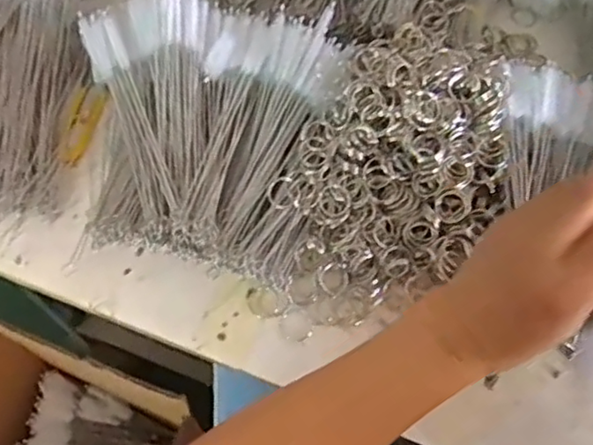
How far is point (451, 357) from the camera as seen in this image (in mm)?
333

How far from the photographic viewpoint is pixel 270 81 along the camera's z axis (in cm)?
51.0

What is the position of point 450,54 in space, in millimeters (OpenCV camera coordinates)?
(124, -135, 497)

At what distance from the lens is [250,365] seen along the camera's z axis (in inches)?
18.55

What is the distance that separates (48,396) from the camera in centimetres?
94.7

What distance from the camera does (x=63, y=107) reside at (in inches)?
21.29

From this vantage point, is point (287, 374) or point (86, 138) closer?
point (287, 374)

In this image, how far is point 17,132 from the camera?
1.661 feet

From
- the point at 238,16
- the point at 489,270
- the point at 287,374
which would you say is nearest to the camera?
the point at 489,270

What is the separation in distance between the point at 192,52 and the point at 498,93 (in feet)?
0.817

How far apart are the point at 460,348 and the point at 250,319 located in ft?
0.649

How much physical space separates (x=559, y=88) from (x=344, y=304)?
0.820ft

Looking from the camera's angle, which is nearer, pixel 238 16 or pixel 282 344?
pixel 282 344

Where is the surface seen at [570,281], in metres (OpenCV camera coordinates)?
(0.130, 0.028, 0.293)

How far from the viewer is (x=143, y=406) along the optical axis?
1.023 m

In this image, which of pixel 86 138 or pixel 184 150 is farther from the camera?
pixel 86 138

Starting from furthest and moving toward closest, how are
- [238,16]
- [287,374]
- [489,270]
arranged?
[238,16] → [287,374] → [489,270]

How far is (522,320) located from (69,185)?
386 mm

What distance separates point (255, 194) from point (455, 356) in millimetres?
217

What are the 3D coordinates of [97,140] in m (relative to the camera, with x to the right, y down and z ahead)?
(-0.173, -0.071, 0.541)

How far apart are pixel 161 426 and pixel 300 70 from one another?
757 millimetres

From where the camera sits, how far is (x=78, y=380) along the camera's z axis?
974 mm

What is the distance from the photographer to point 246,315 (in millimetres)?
487
